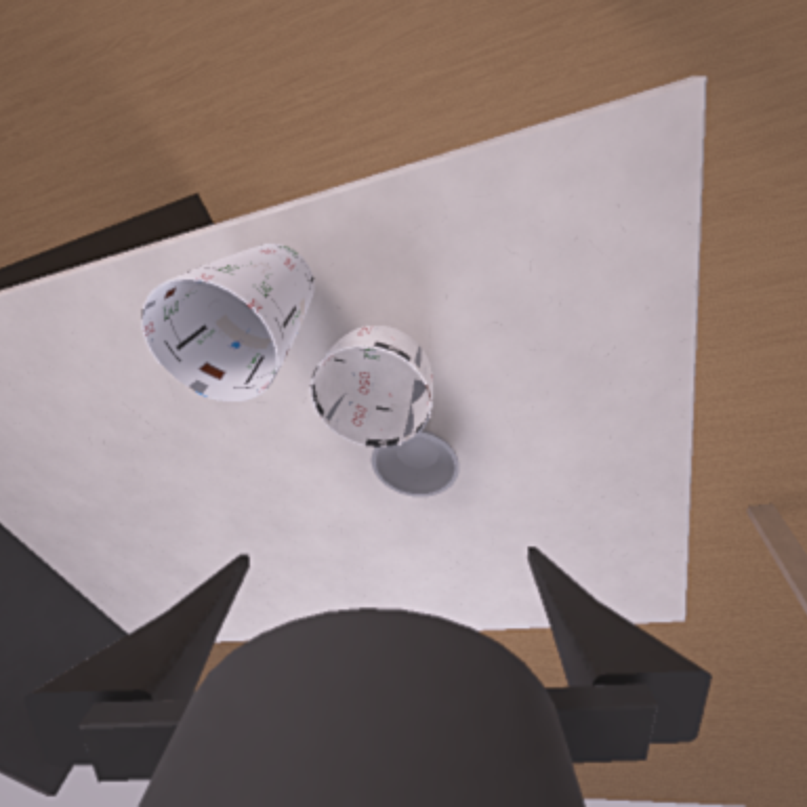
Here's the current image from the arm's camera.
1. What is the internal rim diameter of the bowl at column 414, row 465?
approx. 3.4 in
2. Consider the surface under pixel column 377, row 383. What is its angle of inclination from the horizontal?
approx. 0 degrees
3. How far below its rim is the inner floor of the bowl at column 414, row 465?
approx. 0.9 in
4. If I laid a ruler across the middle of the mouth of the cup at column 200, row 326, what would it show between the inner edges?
approx. 3.6 in
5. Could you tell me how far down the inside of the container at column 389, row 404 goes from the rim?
approx. 2.0 in
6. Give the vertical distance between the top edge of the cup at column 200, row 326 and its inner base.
approx. 4.9 in
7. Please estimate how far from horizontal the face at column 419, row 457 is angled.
approx. 1 degree
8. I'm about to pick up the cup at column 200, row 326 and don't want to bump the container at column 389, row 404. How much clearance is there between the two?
approx. 1.2 in
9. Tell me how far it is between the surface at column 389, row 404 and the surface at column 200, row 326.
approx. 7.5 in
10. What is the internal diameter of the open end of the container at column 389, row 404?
approx. 4.2 in
